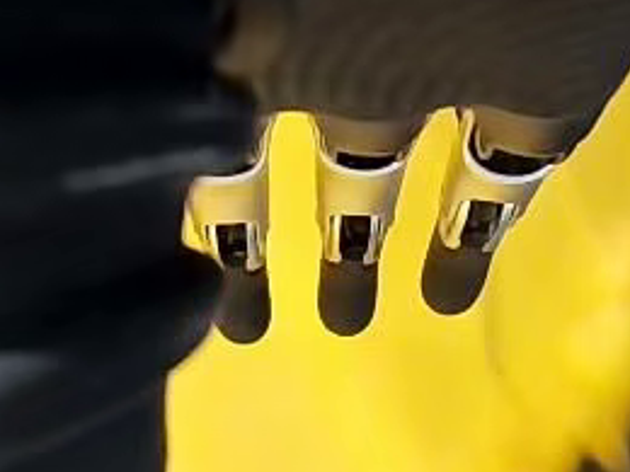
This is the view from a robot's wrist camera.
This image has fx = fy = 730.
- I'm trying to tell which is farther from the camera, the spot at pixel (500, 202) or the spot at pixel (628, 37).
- the spot at pixel (500, 202)
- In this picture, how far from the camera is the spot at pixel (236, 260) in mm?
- 144 mm
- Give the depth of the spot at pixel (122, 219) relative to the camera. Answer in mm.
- 57 mm
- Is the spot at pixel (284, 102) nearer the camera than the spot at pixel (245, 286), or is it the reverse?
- the spot at pixel (284, 102)
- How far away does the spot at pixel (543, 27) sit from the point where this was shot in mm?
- 80 mm
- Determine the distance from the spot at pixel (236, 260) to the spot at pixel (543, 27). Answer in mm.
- 79 mm
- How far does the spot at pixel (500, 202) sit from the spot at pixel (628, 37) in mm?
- 56 mm
